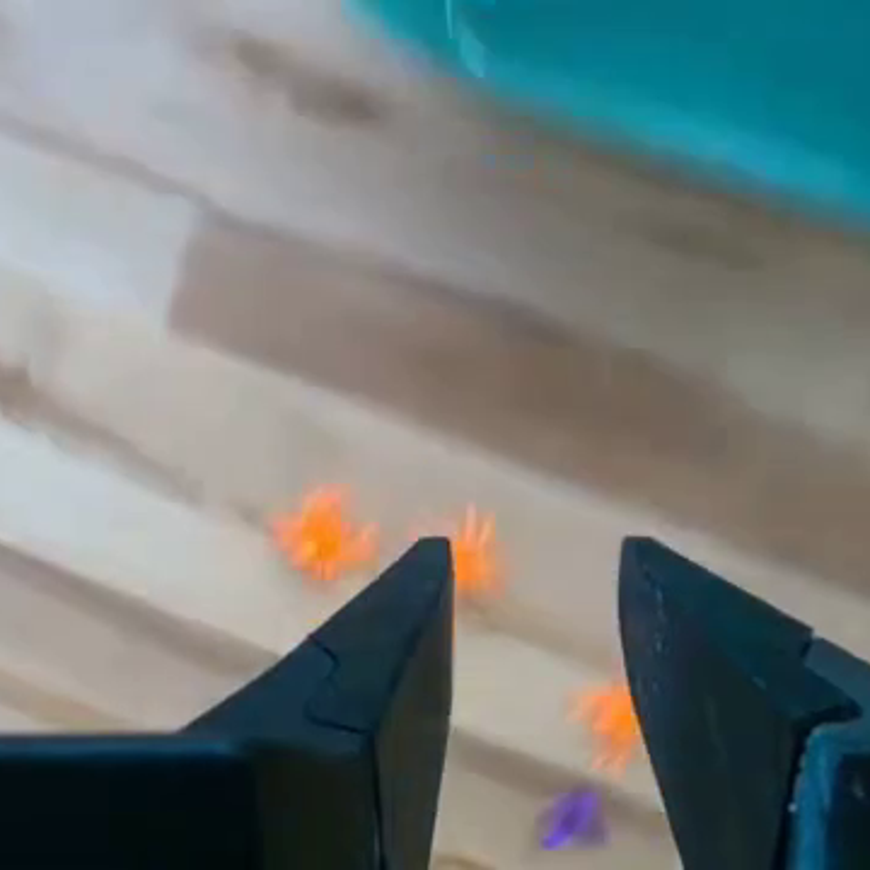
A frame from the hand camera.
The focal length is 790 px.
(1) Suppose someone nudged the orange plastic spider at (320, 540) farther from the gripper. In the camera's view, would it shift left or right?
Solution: left
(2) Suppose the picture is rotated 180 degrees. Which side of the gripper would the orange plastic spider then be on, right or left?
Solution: right
